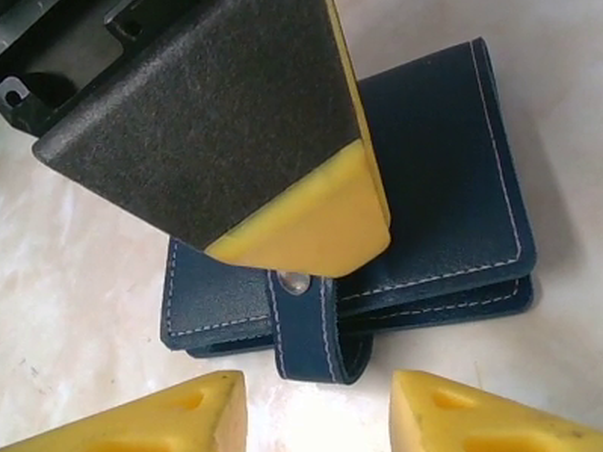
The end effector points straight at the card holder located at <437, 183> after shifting 3.0 cm to the right and 0.6 cm up.
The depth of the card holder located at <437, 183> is 14.9 cm.
